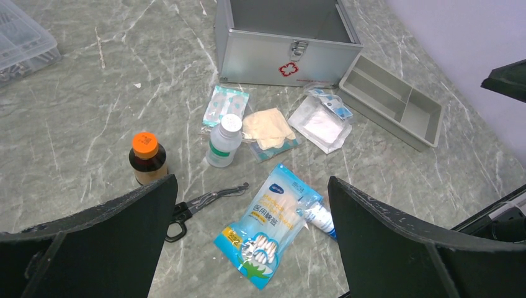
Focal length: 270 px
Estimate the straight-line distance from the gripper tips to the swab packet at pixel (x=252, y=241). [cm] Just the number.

24.6

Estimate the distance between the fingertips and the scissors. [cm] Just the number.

26.3

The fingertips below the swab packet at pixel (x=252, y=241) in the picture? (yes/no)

no

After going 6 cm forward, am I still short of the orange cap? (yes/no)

yes

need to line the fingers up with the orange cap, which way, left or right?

left

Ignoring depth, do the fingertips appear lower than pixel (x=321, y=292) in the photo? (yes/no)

no

